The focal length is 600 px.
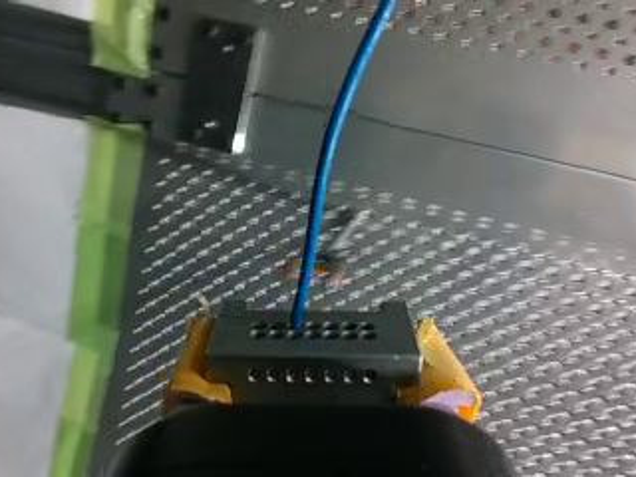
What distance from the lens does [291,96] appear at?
481 mm

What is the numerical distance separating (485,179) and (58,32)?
1.238 ft

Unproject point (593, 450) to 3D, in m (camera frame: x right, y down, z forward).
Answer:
(0.226, 0.174, 0.494)

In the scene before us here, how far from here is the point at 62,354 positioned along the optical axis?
58.1 centimetres

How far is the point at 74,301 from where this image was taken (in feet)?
1.851

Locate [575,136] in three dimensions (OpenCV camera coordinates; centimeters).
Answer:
(18.8, -7.5, 44.5)

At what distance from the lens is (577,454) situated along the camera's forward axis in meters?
0.498

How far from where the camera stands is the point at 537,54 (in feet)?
1.439

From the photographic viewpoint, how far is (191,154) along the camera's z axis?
0.508 m

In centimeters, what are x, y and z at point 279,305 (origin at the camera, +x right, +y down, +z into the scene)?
(-3.4, 5.9, 52.3)

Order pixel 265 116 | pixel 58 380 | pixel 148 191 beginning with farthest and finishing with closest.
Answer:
pixel 58 380 → pixel 148 191 → pixel 265 116

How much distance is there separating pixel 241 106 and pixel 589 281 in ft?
1.002

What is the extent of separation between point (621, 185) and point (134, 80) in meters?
0.392

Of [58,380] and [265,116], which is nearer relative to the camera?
[265,116]

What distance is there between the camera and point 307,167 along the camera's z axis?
0.491 meters

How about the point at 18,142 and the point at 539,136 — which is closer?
the point at 539,136

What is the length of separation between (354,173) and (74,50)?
26.3 centimetres

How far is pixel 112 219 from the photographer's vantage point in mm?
537

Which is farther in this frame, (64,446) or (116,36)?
(64,446)

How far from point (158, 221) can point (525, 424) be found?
1.178 feet

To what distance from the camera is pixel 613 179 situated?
44.6 cm

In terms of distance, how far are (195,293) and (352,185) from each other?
17.4 cm

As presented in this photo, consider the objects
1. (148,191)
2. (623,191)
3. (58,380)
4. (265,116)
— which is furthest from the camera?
(58,380)
